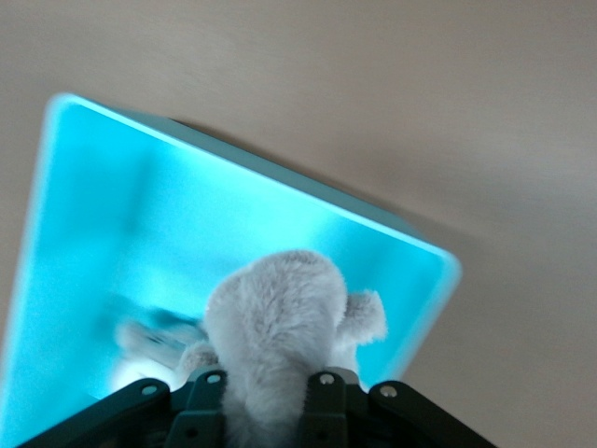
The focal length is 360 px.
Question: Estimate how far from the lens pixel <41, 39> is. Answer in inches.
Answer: about 11.1 in

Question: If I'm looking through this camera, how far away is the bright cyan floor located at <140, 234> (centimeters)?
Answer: about 32.1 cm

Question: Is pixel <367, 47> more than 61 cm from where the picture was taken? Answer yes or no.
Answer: no

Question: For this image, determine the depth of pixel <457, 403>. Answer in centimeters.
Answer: about 34.5 cm

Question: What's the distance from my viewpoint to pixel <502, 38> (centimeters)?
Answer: about 25.8 cm

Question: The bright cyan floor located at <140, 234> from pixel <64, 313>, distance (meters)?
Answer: about 0.085 m

